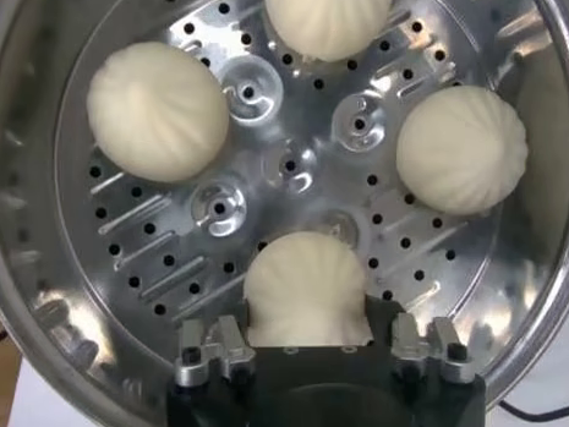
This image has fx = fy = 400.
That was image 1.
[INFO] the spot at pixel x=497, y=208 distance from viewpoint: 25.4 centimetres
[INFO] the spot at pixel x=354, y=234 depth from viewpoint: 25.6 centimetres
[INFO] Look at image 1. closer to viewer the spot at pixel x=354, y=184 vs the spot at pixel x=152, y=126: the spot at pixel x=152, y=126
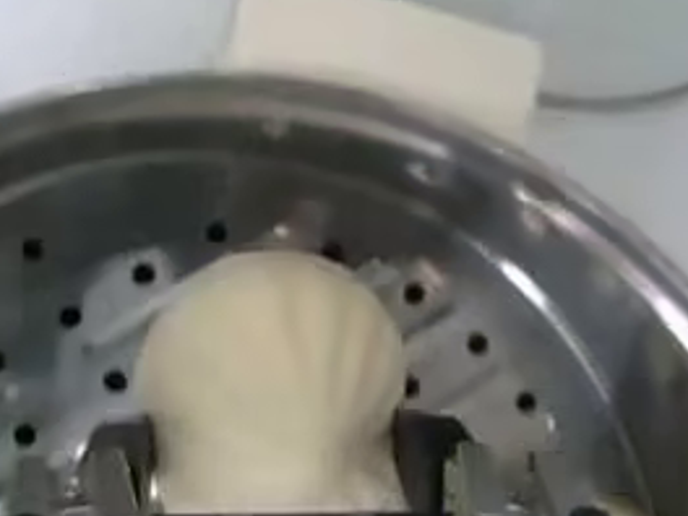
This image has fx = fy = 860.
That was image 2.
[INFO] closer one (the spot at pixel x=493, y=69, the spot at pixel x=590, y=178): the spot at pixel x=493, y=69
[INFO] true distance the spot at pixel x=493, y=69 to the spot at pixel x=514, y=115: 1.3 centimetres
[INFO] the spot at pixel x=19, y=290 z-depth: 23.9 centimetres
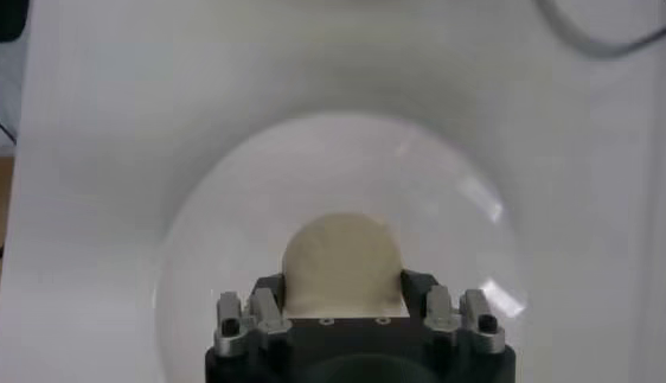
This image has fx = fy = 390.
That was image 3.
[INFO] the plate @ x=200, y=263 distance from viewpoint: 31.2 centimetres
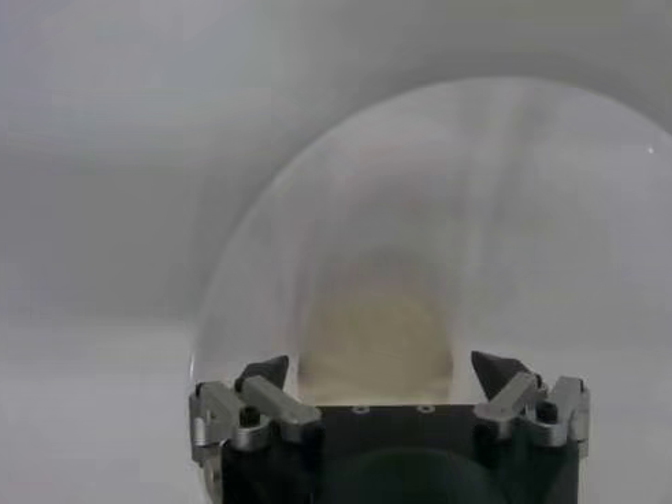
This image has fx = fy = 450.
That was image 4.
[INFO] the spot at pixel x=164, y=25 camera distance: 23.6 centimetres
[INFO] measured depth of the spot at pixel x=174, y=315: 23.9 centimetres
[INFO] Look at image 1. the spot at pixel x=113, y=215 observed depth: 24.7 centimetres
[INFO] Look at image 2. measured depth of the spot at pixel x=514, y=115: 21.7 centimetres
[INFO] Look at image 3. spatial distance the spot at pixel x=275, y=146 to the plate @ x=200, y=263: 11.2 centimetres
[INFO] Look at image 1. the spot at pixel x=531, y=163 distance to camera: 22.7 centimetres
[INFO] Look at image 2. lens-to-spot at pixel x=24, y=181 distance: 22.4 centimetres
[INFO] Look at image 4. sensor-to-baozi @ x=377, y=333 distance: 23.7 centimetres
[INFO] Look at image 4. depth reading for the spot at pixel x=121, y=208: 23.7 centimetres
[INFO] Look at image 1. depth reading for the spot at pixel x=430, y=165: 21.6 centimetres
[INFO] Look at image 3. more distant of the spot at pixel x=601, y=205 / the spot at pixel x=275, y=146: the spot at pixel x=601, y=205
